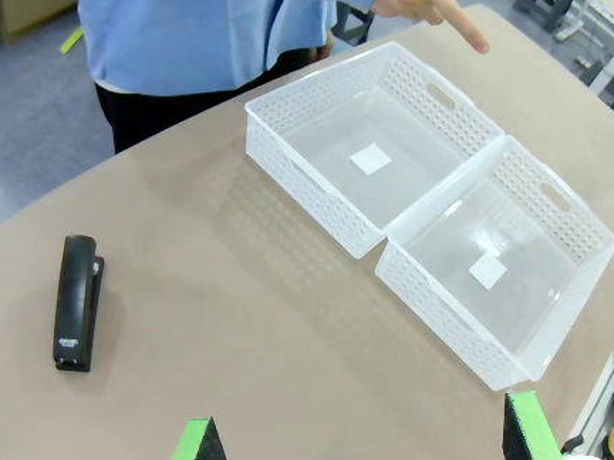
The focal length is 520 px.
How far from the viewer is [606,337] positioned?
24.00 inches

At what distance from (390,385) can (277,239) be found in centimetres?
19.8

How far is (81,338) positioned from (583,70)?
3147 mm

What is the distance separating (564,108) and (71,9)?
7.037 ft

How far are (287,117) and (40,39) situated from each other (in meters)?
1.864

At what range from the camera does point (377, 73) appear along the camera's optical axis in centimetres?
73.7

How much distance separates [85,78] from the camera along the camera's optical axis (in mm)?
1866

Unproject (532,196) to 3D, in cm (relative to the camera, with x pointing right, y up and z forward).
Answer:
(31.4, 5.1, 67.4)

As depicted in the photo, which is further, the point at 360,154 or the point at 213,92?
the point at 213,92

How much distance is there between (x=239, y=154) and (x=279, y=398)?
0.299 m

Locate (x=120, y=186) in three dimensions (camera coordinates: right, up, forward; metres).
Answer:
(-0.209, 0.051, 0.552)

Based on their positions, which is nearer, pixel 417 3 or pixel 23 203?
pixel 417 3

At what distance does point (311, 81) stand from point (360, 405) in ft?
1.273

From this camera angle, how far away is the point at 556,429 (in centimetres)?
51.5

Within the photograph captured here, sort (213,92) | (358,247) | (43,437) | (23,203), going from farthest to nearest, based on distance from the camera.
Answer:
(23,203) > (213,92) > (358,247) > (43,437)

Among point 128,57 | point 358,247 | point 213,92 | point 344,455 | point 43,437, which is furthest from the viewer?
point 213,92

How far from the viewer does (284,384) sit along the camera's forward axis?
47.5 cm

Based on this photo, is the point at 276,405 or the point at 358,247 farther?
the point at 358,247

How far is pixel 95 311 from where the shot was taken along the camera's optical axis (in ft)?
1.527

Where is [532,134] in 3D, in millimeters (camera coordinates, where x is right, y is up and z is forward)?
(381, 169, 813)

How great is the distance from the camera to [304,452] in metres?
0.442

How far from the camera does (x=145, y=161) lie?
0.580 m

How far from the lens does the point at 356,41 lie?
2325 mm
